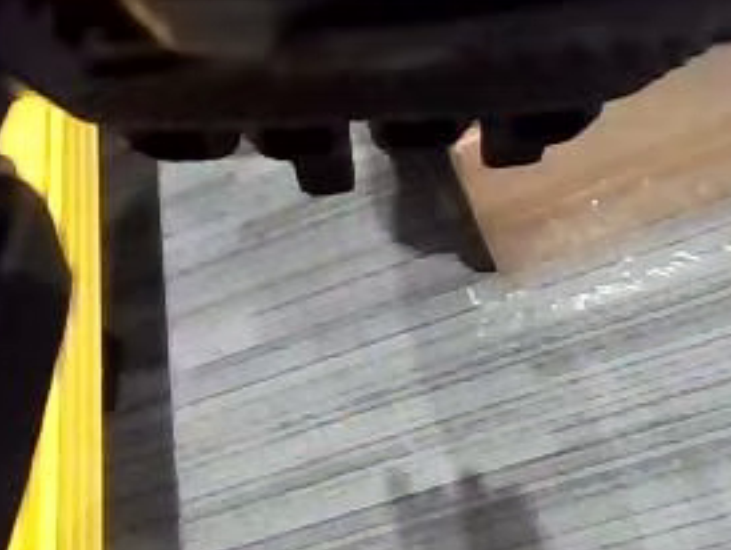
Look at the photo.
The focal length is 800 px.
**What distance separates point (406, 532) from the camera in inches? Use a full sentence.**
The scene depth at point (406, 532) is 25.0 in.

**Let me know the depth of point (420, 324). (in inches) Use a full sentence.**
The range from the camera to point (420, 324) is 27.7 in.

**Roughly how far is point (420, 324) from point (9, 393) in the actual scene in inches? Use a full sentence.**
In the real scene, point (420, 324) and point (9, 393) are separated by 25.4 in, point to point.

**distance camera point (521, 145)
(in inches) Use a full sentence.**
The depth of point (521, 145) is 4.4 in.

